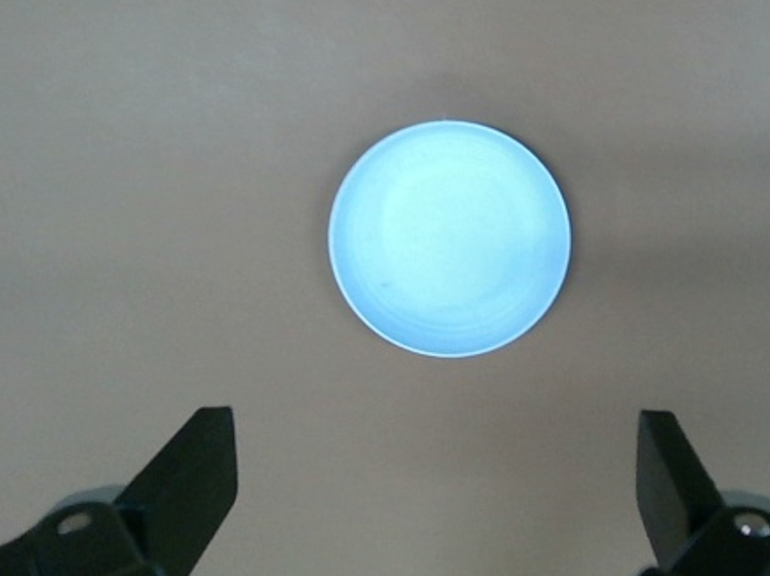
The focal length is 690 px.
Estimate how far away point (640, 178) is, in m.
0.59
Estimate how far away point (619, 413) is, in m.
0.61
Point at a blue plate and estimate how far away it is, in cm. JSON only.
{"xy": [450, 238], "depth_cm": 58.8}
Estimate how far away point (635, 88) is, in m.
0.58
